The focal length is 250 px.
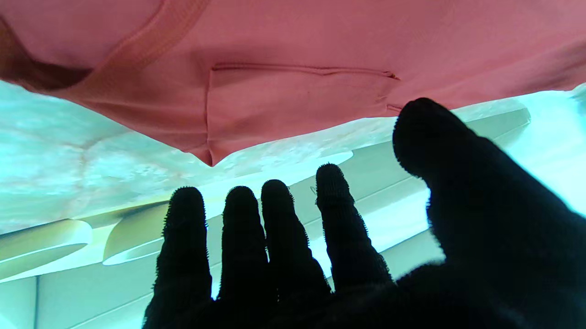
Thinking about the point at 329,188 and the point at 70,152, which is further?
the point at 70,152

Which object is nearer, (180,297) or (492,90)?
(180,297)

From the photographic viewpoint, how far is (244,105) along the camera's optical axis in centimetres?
19.6

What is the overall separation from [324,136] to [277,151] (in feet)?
0.204

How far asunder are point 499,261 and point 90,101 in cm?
19.9

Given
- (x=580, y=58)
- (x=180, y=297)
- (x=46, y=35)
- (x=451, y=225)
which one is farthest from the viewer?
(x=580, y=58)

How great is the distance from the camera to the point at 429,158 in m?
0.073

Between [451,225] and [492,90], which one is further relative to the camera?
[492,90]

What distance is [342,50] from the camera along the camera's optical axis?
17.3cm

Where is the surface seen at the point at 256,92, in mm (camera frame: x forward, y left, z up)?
(186, 28, 54)

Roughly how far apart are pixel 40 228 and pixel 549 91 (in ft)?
2.477

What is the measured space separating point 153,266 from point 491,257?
372mm

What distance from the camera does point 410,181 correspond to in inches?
15.93

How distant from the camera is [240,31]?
0.446ft

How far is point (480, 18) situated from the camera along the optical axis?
18.2cm

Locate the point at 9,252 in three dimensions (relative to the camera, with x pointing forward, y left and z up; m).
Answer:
(0.303, 0.354, -0.110)

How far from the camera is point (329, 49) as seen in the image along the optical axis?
0.553 ft

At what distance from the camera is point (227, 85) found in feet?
0.562

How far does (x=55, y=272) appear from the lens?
31.1 centimetres

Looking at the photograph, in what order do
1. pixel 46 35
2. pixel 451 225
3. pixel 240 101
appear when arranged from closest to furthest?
1. pixel 451 225
2. pixel 46 35
3. pixel 240 101

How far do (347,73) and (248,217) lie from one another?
14.1 centimetres

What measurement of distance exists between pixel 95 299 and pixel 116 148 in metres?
0.224

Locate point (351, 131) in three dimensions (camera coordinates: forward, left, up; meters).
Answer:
(0.323, -0.073, 0.042)
